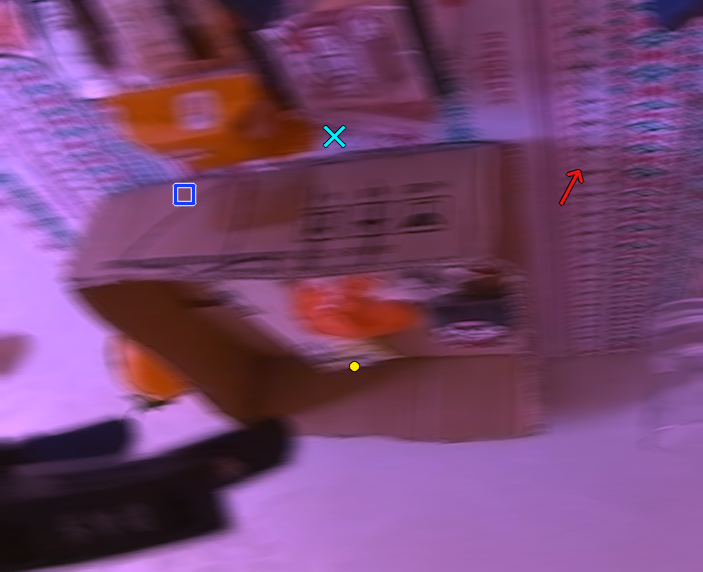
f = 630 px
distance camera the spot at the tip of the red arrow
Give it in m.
0.300
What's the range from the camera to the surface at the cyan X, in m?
0.302
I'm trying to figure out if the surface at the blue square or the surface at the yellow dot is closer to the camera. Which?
surface at the blue square
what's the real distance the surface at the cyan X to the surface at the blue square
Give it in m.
0.093
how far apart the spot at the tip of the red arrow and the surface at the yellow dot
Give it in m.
0.243
